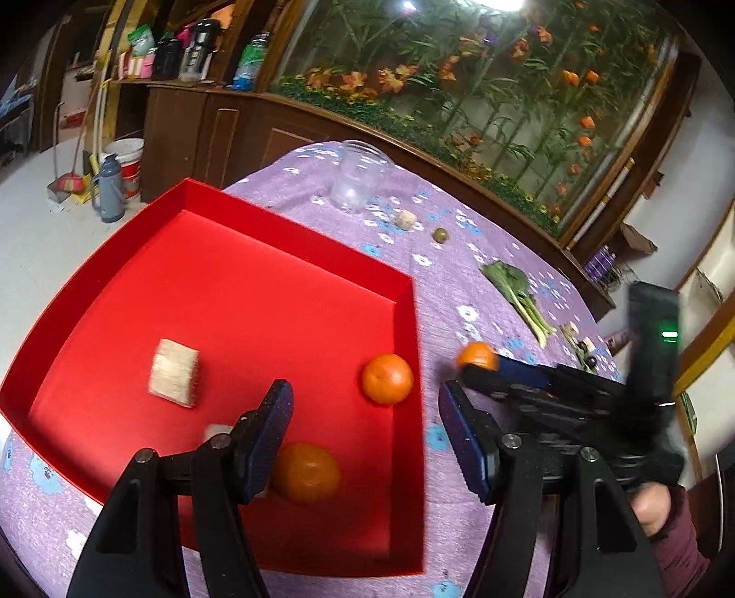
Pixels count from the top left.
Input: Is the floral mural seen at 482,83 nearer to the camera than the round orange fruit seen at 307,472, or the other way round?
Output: The round orange fruit is nearer the lens.
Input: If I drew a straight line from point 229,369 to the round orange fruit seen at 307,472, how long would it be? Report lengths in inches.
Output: Looks like 3.1 inches.
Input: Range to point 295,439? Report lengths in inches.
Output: Close to 5.8 inches.
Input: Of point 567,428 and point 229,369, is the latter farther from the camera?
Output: yep
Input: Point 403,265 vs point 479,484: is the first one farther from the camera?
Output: yep
